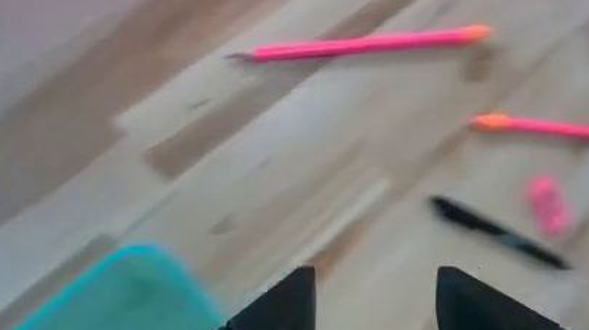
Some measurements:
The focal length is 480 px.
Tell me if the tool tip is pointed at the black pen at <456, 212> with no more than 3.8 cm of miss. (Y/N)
N
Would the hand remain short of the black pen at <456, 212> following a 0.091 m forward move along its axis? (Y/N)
Y
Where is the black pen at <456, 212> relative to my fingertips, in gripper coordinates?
right 7.2 cm, down 6.2 cm, forward 22.0 cm
